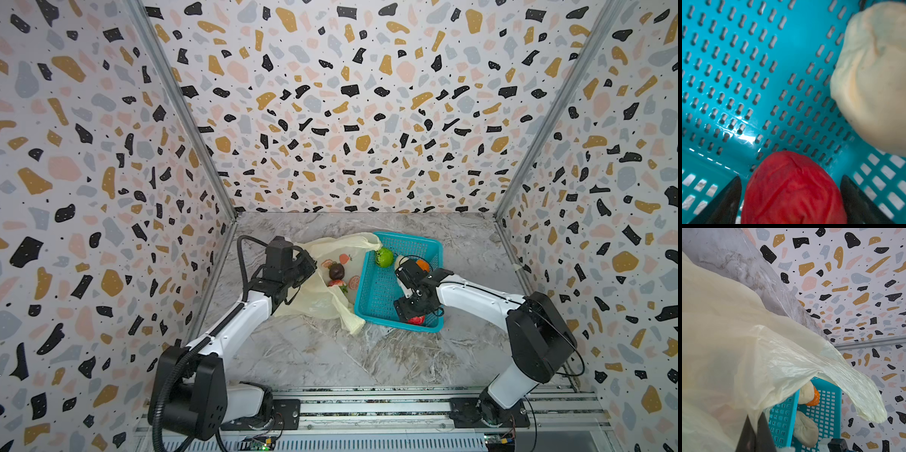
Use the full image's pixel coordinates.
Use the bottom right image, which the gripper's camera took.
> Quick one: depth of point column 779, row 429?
The depth is 9.5 inches.
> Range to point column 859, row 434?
Somewhere near 29.3 inches.
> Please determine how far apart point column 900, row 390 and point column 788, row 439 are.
Around 27.8 inches, point to point.
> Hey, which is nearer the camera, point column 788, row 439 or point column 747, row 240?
Point column 788, row 439, I think.
